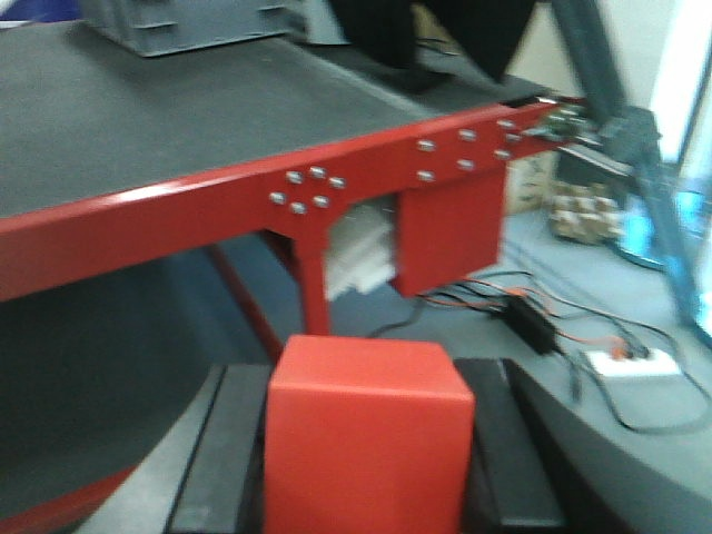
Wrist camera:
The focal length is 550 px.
Checking pixel (500, 160) against pixel (233, 31), the farther from the camera turns out to be pixel (233, 31).
The direct distance between the magnetic block @ (367, 435) and pixel (358, 273) works out to 86.2 cm.
The range from the camera to the magnetic block @ (367, 435) is 9.2 cm.
From the lens, pixel (447, 227) is about 94.8 cm away.
